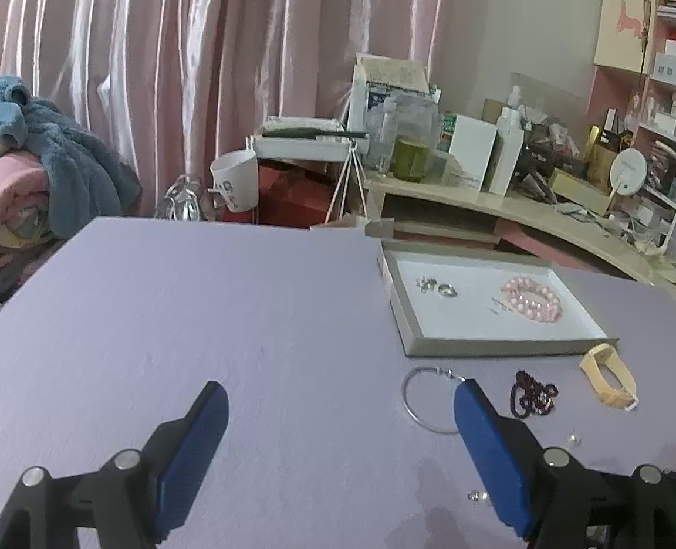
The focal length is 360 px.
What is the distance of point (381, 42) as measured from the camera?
95.7 centimetres

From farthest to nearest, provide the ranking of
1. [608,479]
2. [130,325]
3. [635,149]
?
[635,149], [130,325], [608,479]

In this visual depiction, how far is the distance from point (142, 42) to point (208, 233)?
824mm

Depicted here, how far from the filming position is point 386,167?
820 millimetres

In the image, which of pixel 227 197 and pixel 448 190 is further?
pixel 448 190

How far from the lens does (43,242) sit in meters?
0.687

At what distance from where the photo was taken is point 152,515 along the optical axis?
0.181ft

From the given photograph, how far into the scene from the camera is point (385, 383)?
0.299 metres

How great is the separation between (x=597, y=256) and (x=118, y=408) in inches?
42.03

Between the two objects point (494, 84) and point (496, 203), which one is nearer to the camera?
point (496, 203)

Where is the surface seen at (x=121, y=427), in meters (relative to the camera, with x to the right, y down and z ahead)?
(-0.166, 0.114, 0.222)

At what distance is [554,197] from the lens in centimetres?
95.3

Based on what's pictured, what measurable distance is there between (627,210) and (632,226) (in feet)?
0.356

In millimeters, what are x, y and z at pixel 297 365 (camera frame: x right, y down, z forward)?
(-36, 79, 306)

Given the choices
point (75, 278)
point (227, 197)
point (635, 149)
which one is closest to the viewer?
point (75, 278)

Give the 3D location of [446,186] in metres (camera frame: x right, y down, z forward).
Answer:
(0.272, -0.224, 0.868)

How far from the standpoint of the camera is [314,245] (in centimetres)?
49.2

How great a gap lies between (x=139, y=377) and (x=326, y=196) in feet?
2.213

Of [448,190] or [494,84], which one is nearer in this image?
[448,190]

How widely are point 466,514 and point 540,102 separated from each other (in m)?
1.302

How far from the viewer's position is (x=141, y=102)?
904 mm

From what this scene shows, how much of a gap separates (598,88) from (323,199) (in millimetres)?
1208

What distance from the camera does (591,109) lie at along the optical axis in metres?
1.050
